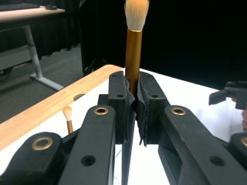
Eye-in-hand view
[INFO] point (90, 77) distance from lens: 600 mm
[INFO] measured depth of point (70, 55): 2455 mm
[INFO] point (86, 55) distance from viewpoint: 1530 mm
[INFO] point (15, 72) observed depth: 1946 mm
